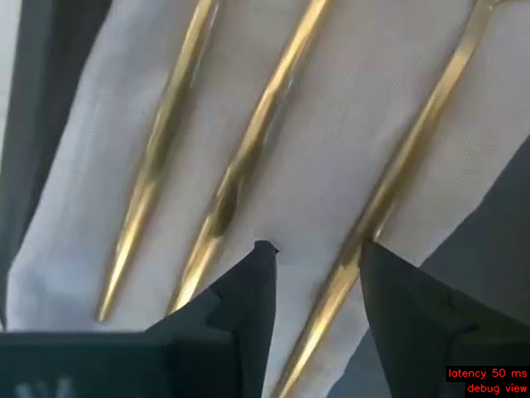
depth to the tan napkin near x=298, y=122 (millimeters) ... 102
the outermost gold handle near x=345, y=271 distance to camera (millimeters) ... 112
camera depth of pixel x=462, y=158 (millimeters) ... 100
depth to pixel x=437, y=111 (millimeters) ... 96
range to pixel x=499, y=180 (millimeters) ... 102
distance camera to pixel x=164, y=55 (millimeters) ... 102
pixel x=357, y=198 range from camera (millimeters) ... 105
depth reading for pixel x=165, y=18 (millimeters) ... 97
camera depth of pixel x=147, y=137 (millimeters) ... 111
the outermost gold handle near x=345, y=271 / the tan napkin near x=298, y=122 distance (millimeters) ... 49
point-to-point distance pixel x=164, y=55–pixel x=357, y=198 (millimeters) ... 69
